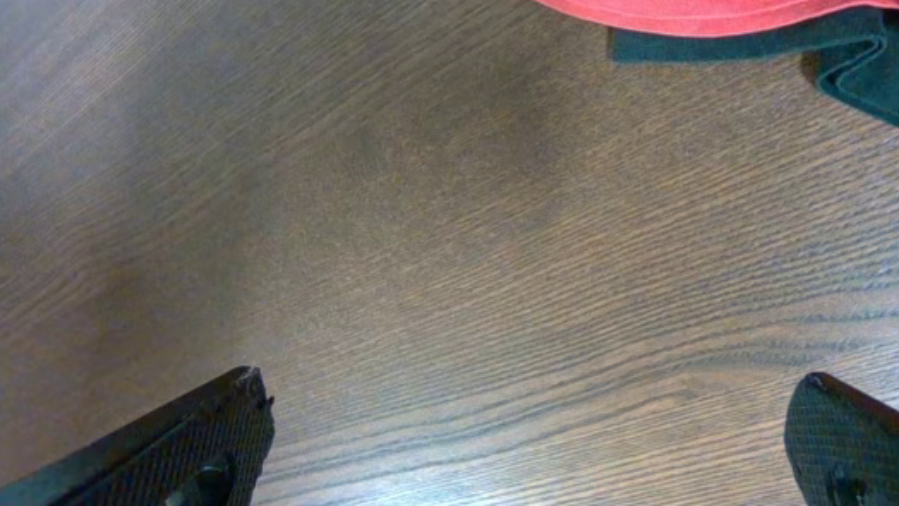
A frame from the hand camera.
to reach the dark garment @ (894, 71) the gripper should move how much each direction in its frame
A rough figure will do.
Move the gripper 12 centimetres right, 3 centimetres up and 12 centimetres forward.

